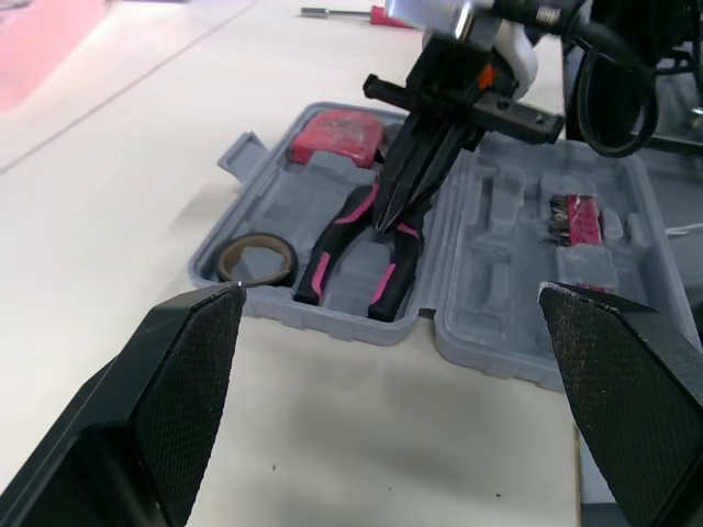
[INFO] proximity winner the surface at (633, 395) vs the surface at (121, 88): The surface at (633, 395)
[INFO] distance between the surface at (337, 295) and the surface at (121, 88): 33.4 cm
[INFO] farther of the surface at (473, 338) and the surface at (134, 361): The surface at (473, 338)
